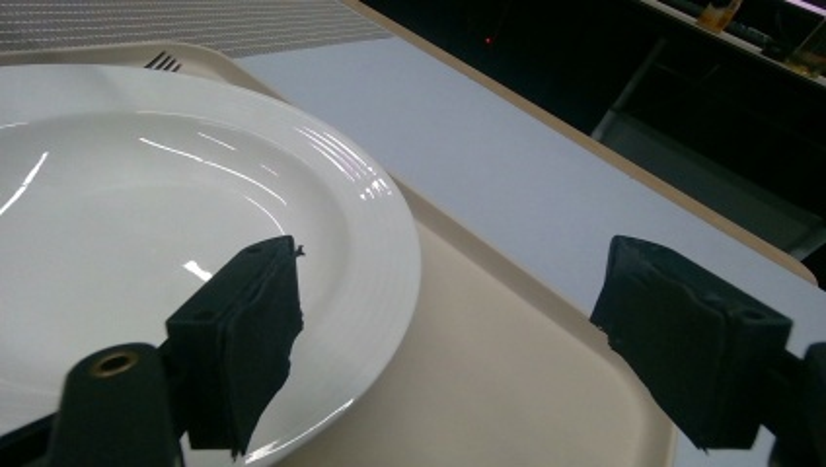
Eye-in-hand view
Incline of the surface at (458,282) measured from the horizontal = 2 deg
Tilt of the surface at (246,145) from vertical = 10 deg
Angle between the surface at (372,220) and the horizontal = 17 deg
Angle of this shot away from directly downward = 52 deg
